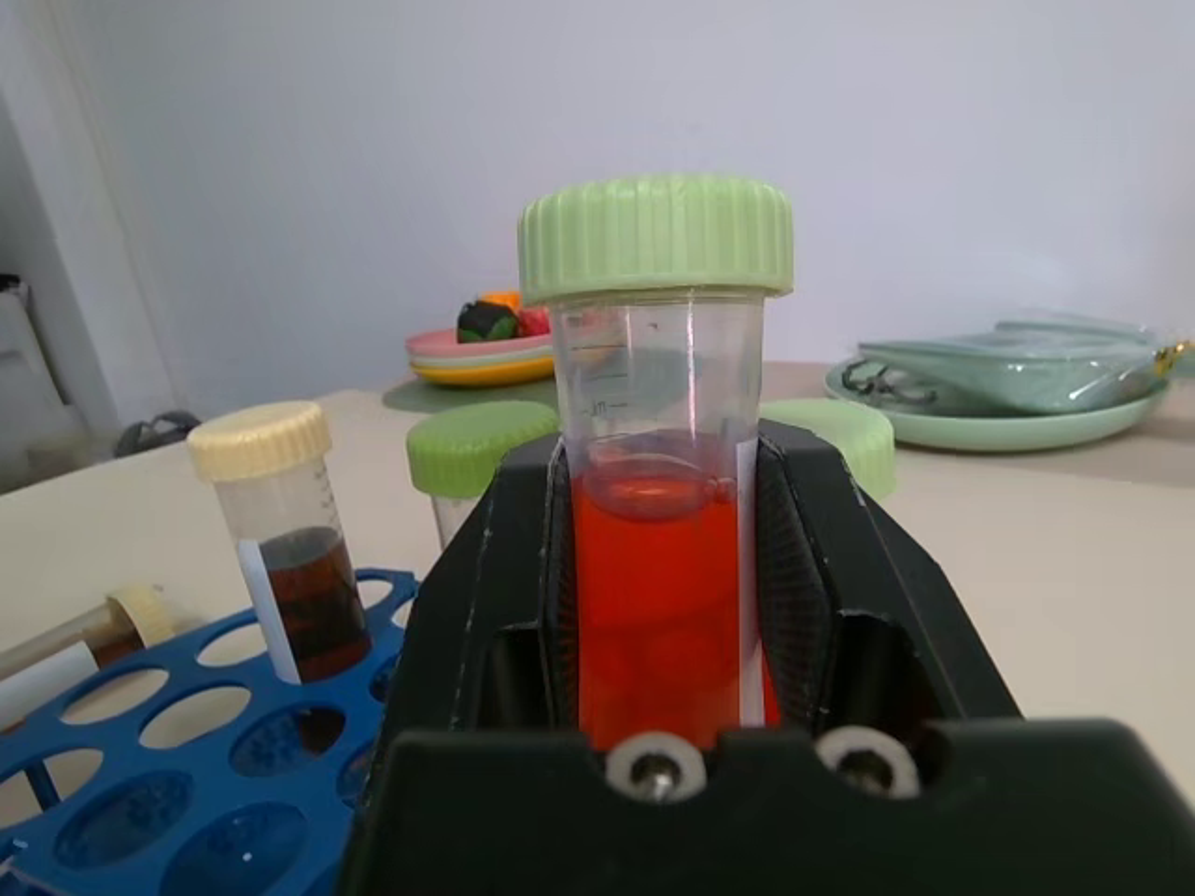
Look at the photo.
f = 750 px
**Across, is the cream cap @ (x=264, y=439) bigger than 2.2 centimetres? (Y/N)**
Y

**In this image, which is closer: the cream cap @ (x=264, y=439) or the blue rack @ (x=243, y=811)?**
The blue rack

